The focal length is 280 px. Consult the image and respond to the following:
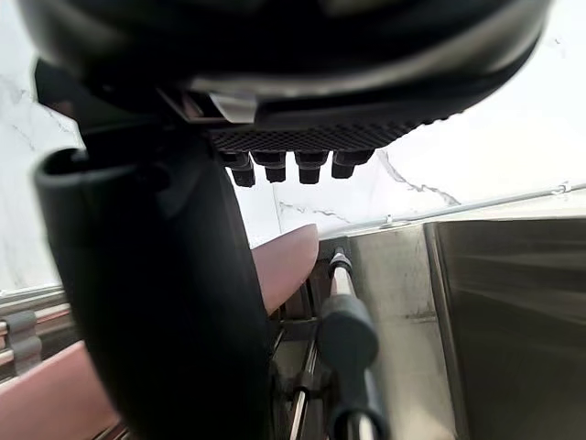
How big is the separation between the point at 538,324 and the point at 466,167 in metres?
0.298

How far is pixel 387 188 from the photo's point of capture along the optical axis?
1.244 feet

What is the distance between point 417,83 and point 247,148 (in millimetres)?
44

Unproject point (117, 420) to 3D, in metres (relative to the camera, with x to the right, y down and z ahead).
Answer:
(-0.047, 0.051, 0.071)

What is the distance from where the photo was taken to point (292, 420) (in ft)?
0.360

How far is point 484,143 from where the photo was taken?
357mm

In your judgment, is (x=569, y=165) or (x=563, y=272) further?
(x=569, y=165)

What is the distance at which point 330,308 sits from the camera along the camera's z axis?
6.4 centimetres

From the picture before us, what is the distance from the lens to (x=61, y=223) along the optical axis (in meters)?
0.043

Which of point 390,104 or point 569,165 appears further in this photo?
point 569,165

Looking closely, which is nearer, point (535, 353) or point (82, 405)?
point (82, 405)

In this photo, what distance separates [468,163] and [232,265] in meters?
0.392

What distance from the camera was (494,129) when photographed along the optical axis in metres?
0.354

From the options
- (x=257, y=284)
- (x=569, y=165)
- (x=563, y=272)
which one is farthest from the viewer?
(x=569, y=165)

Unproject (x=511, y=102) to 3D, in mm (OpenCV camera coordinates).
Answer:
(272, -155, 350)

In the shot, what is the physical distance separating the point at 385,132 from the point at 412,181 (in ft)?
1.098

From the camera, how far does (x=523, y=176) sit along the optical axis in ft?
1.146

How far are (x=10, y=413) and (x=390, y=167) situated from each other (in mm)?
391

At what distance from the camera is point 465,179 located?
361 mm

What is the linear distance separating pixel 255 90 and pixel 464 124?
39.8 centimetres

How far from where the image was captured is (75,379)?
76mm

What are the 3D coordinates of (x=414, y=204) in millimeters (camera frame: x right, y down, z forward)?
(157, -26, 373)

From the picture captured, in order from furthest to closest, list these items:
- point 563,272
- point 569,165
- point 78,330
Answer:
point 569,165, point 563,272, point 78,330
